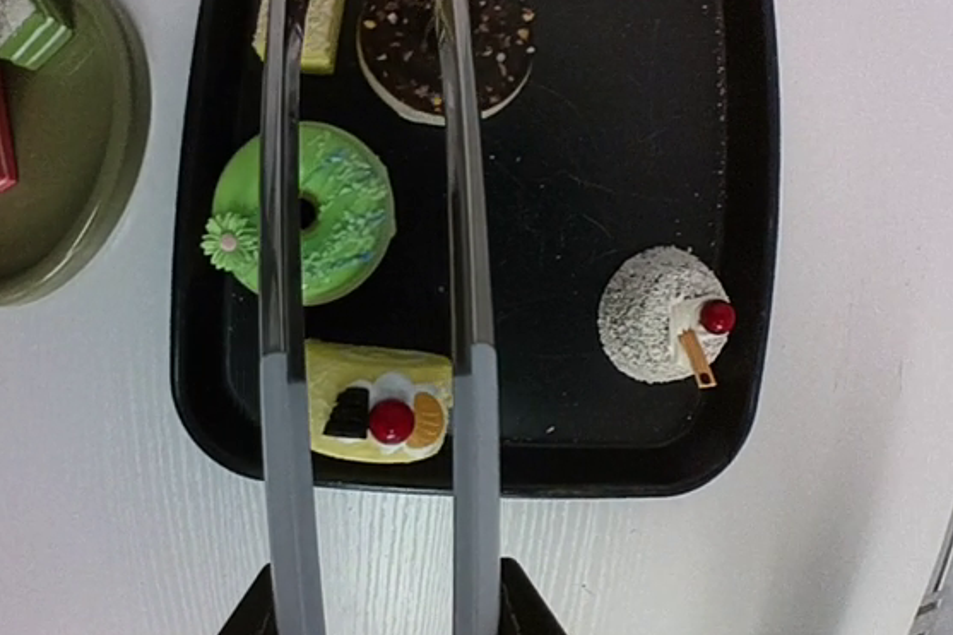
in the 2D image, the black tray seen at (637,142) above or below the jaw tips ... above
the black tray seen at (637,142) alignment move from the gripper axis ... 11 cm to the right, 4 cm up
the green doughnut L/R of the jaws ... left
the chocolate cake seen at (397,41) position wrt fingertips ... 0 cm to the right, 8 cm up, 16 cm forward
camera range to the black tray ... 23 cm
